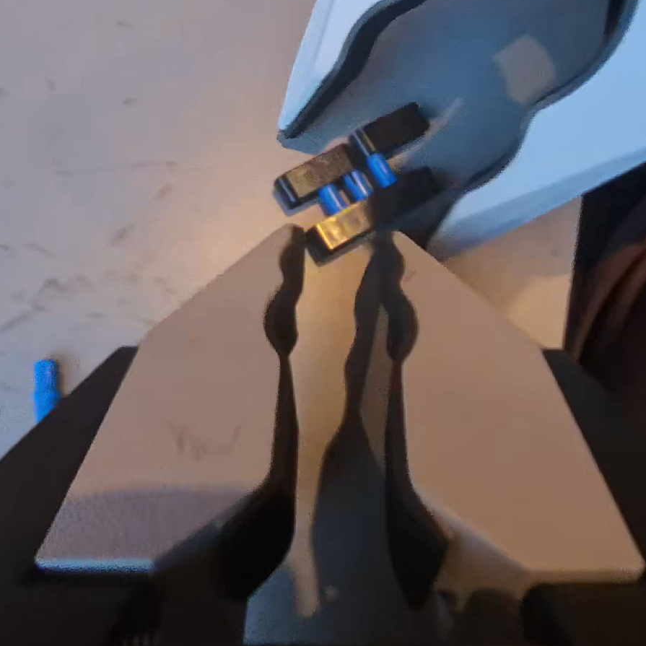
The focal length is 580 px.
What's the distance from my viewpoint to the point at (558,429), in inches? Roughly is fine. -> Around 3 in.
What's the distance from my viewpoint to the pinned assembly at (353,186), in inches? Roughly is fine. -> Around 6 in.
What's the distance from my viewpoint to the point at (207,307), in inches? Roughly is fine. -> Around 4 in.
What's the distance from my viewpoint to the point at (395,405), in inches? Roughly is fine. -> Around 3 in.
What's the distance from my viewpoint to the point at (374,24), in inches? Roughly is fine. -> Around 5 in.
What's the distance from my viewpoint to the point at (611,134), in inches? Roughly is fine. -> Around 4 in.
